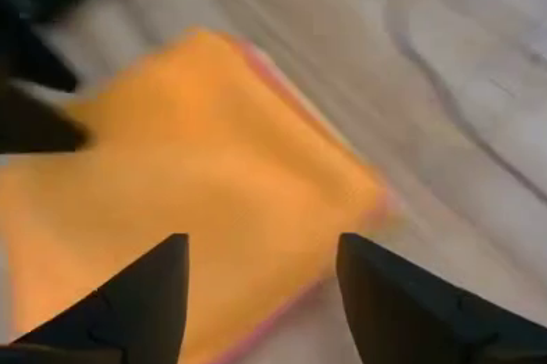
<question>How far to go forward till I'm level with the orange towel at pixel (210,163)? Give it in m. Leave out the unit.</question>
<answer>0.123</answer>
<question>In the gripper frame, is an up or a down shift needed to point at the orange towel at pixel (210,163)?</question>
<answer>down</answer>
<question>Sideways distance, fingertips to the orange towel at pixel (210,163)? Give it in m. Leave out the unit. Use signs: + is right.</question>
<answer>-0.020</answer>
